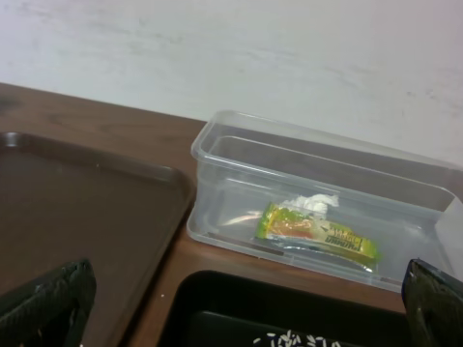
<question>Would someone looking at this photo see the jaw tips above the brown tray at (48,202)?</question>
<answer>No.</answer>
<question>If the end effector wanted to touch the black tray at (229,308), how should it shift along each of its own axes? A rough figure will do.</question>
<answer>Left 0.01 meters, down 0.14 meters, forward 0.12 meters.</answer>
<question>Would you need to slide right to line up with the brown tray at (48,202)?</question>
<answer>No.</answer>
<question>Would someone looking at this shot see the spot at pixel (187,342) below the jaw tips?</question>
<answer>Yes.</answer>
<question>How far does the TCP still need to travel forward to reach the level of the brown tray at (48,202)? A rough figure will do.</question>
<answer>Roughly 0.22 meters.</answer>
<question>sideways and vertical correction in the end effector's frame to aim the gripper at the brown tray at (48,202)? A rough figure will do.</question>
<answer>Left 0.22 meters, down 0.10 meters.</answer>
